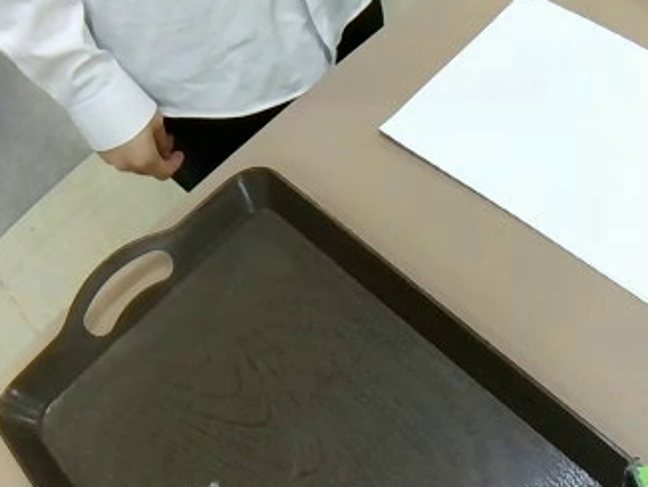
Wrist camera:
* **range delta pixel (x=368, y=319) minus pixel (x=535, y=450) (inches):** 2.5
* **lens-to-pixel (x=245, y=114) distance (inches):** 31.0
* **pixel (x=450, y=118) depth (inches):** 22.5
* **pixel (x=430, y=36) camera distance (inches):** 24.4
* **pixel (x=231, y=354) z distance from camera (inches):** 19.7
